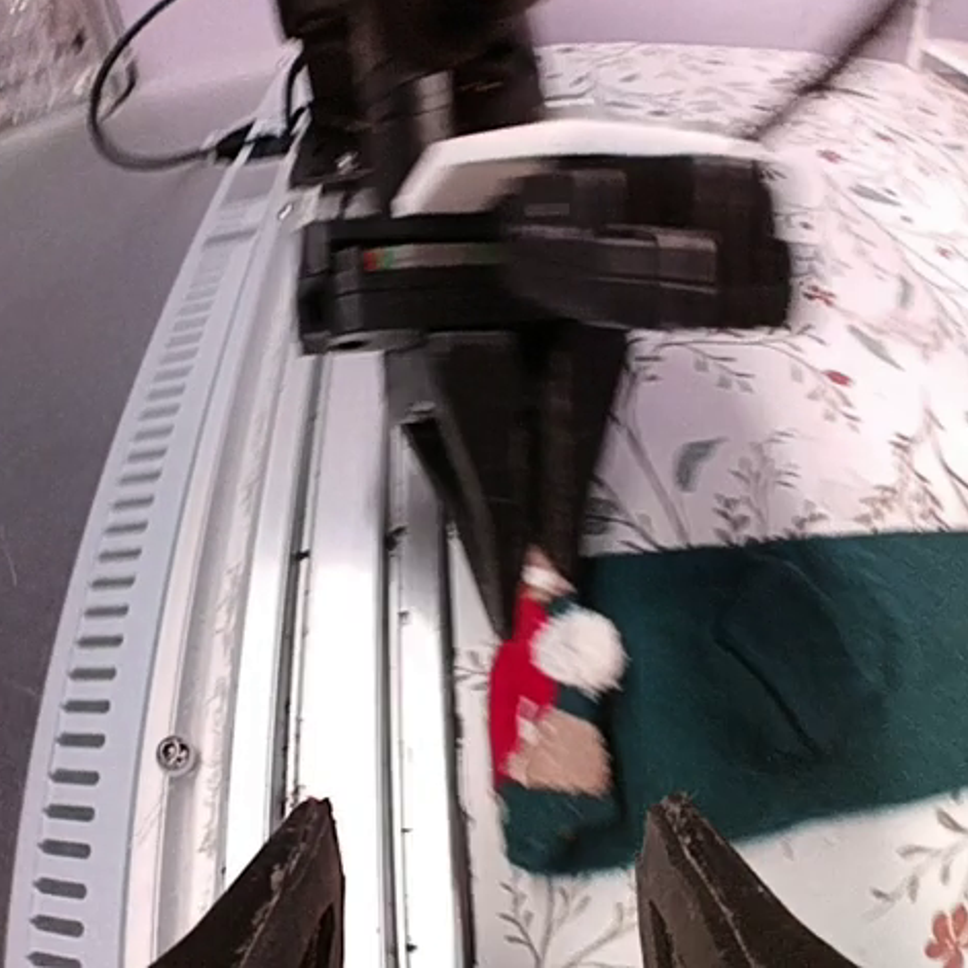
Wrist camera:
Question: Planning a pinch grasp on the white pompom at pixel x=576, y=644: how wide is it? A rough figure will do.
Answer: Approximately 0.02 metres.

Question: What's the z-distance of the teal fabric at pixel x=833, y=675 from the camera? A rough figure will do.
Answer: Approximately 0.17 metres.

